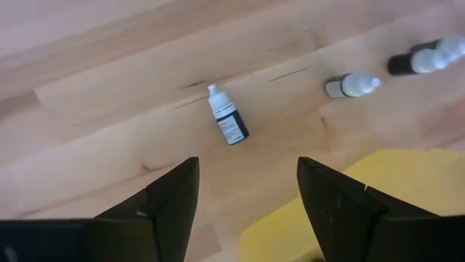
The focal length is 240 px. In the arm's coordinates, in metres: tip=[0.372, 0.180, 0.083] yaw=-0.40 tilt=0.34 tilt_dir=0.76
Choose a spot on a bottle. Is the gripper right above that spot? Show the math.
Bottle: at (227, 115)
Where the gripper would land: (228, 146)
Error right in the image ≈ -0.004 m
Error up in the image ≈ 0.025 m
Image right, in the arm's axes = (cos(yaw), sin(yaw)) = (cos(-0.40), sin(-0.40)) = (0.921, -0.389)
Image up, in the arm's axes = (-sin(yaw), cos(yaw)) = (0.389, 0.921)
Move = error right × image right + error up × image up = -0.004 × (0.921, -0.389) + 0.025 × (0.389, 0.921) = (0.006, 0.025) m
Target = tip + move = (0.372, 0.180) + (0.006, 0.025) = (0.378, 0.205) m
Length of the move = √(0.006² + 0.025²) = 0.026 m
Lined up (within 0.02 m)? 0.026 ≥ 0.02, so no
